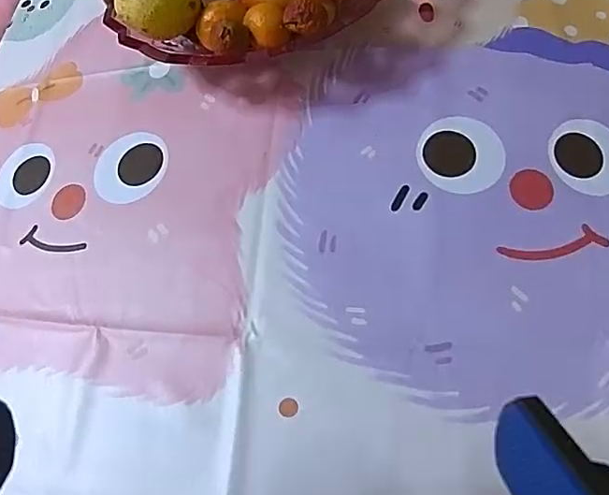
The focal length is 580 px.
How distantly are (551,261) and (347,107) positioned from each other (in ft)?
0.649

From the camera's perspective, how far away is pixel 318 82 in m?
0.462

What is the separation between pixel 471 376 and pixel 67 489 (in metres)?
0.286

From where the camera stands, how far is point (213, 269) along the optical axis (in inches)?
16.02

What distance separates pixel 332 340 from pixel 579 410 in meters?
0.170

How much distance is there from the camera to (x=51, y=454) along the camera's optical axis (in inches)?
14.49

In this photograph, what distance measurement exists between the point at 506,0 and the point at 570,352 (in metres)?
0.320

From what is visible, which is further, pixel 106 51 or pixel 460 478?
pixel 106 51

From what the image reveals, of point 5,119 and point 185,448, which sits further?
point 5,119

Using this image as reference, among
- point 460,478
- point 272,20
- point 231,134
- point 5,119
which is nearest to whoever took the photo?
point 460,478

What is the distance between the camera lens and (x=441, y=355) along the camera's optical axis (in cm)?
35.6

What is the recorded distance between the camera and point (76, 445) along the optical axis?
36.8 cm

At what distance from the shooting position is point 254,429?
0.357 metres

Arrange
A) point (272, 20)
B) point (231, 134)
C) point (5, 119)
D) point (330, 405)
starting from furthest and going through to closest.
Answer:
point (5, 119)
point (231, 134)
point (272, 20)
point (330, 405)

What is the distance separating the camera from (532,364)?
0.343 meters

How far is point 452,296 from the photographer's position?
371 millimetres

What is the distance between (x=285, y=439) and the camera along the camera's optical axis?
1.152 feet

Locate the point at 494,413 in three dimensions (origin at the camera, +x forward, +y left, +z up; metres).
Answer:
(0.336, -0.120, -0.104)

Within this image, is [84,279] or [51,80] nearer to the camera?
[84,279]

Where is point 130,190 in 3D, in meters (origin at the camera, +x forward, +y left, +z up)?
(0.448, 0.141, 0.046)

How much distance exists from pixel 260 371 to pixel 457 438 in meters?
0.135

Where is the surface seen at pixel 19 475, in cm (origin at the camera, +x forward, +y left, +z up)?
(36.4, 20.9, -17.3)

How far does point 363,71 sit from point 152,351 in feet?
0.912
